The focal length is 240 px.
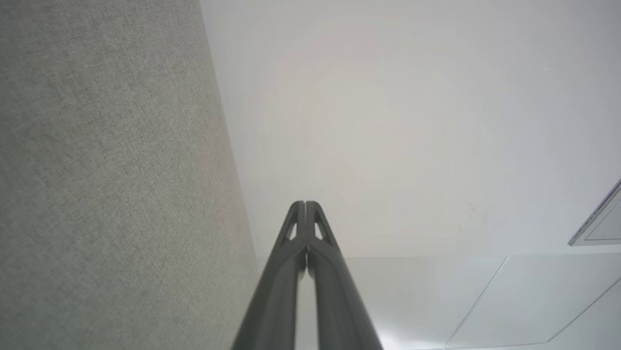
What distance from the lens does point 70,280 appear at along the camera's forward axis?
126mm

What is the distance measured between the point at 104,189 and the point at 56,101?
0.184 ft

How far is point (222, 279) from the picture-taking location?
331 millimetres

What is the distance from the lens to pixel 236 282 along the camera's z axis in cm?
39.2

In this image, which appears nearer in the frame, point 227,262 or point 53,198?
point 53,198

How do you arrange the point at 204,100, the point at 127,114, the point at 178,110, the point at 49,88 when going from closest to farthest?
1. the point at 49,88
2. the point at 127,114
3. the point at 178,110
4. the point at 204,100

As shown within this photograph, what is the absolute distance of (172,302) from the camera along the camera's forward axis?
0.213m

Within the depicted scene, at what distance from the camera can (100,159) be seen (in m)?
0.149

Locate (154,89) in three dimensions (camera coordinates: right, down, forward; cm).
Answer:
(-13.3, -7.3, 20.4)

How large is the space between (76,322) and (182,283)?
0.107 m

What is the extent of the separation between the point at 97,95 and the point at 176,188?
4.03 inches

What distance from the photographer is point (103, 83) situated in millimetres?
153

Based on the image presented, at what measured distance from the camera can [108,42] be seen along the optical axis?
0.158m

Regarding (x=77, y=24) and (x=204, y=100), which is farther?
(x=204, y=100)

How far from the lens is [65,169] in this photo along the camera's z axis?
0.127 m

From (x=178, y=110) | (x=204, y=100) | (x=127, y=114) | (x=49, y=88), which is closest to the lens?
(x=49, y=88)

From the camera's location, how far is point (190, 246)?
0.249 m

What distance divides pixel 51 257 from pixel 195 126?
18.6 cm

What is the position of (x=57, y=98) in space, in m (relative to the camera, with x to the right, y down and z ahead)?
(-0.136, -0.041, 0.124)

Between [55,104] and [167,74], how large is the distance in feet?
0.383

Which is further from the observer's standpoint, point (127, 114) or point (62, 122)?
point (127, 114)

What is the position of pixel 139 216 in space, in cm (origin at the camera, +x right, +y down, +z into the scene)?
(-13.0, 3.2, 17.9)

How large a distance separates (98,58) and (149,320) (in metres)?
0.196
